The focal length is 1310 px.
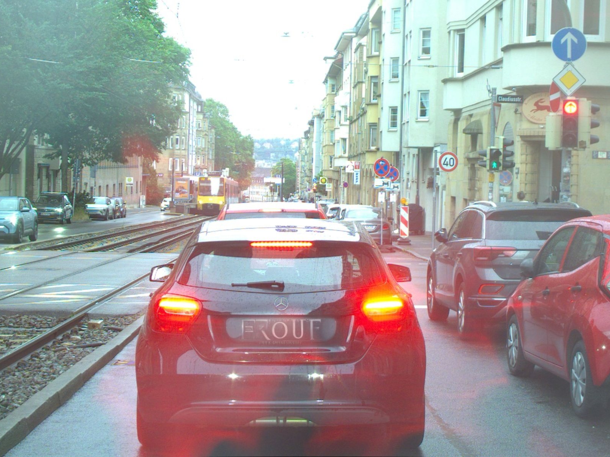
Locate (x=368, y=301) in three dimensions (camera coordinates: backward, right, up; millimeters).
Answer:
(-7615, 367, -421)

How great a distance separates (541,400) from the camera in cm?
1045

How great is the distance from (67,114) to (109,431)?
5617 centimetres

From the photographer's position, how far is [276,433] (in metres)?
7.68

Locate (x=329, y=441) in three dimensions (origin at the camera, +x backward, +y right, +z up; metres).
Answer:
(-7.56, 0.14, -1.22)

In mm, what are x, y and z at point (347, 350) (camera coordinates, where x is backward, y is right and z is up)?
(-7435, 241, -688)

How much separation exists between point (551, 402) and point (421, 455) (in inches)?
112

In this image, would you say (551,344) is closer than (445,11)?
Yes

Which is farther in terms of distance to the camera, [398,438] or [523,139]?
[523,139]

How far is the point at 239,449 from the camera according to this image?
761 cm

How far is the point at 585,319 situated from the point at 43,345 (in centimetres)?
620

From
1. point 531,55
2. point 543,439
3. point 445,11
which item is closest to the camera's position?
point 543,439

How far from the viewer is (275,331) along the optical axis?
24.9 feet

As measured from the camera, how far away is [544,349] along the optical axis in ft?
35.2

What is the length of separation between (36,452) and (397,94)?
65902 millimetres

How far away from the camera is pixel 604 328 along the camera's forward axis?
9.03m

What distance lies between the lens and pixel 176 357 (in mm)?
7593

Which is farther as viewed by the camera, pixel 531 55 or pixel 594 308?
pixel 531 55

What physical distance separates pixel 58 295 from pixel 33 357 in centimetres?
662

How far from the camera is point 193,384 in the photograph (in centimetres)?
763

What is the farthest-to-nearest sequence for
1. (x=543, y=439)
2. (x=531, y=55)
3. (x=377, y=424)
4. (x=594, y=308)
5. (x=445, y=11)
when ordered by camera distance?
(x=445, y=11) > (x=531, y=55) > (x=594, y=308) > (x=543, y=439) > (x=377, y=424)

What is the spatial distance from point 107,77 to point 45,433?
51521 millimetres

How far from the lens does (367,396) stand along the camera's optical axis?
753cm
